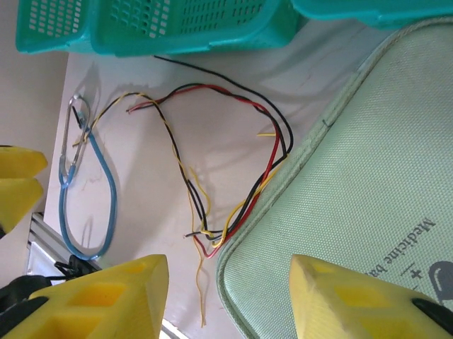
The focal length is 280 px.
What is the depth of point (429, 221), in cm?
15.6
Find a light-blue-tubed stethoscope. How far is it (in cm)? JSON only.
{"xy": [65, 176], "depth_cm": 57.6}
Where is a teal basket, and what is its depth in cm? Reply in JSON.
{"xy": [118, 27], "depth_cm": 35.3}
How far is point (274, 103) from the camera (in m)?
0.31
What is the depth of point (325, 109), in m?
0.20
